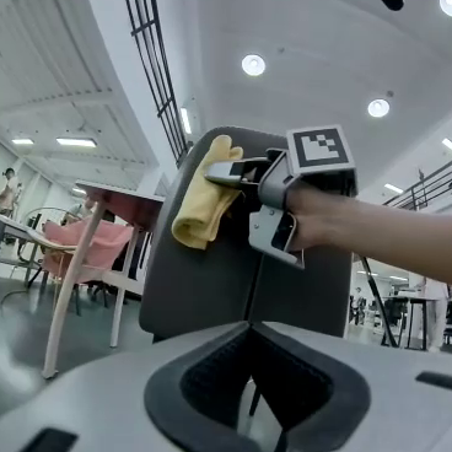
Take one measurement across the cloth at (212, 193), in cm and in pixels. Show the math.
Actual size ~ 6.5 cm
Endpoints: (190, 182), (231, 203)
Size in the image = sqrt((231 - 190)**2 + (203 - 182)**2) = 46 px
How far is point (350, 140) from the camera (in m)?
5.518
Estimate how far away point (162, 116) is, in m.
3.021
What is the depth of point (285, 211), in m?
0.184
